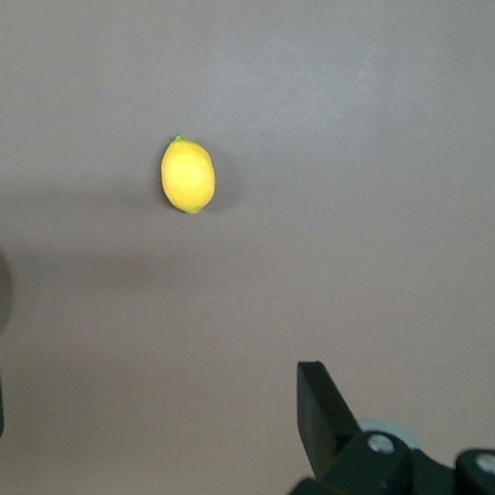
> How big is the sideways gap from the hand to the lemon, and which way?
0.7 in to the right
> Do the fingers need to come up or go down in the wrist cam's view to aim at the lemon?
Up
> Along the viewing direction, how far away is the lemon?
22.0 in
